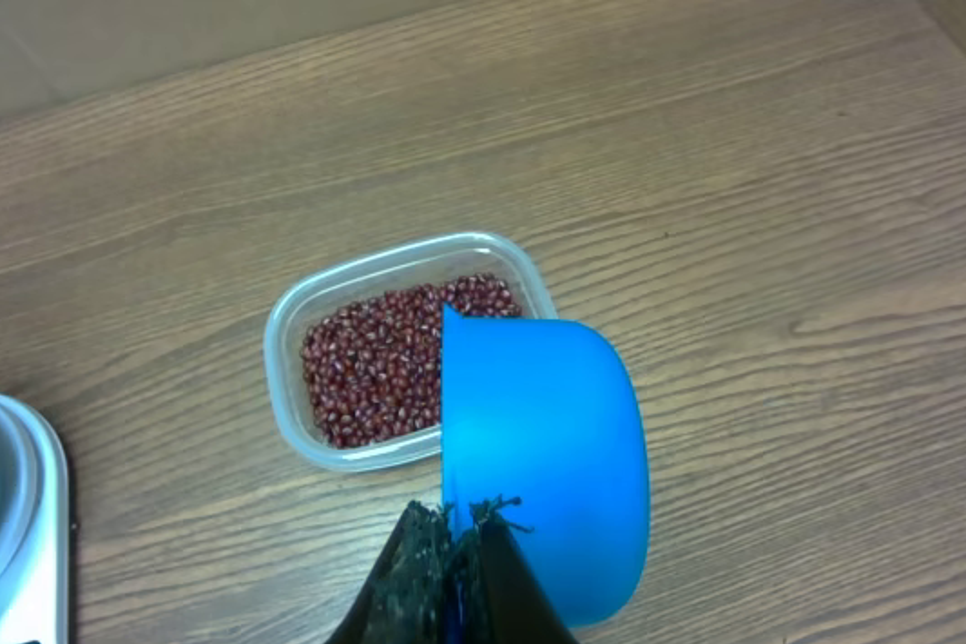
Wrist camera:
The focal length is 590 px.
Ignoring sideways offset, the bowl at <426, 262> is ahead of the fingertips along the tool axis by 10 inches.
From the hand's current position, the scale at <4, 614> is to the left.
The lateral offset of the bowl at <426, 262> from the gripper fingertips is 1 inch left.
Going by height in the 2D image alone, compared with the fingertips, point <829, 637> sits lower.
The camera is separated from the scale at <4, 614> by 13 inches.
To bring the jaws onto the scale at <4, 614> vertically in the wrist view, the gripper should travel 8 inches down.
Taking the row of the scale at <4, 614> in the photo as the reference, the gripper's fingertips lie above it.
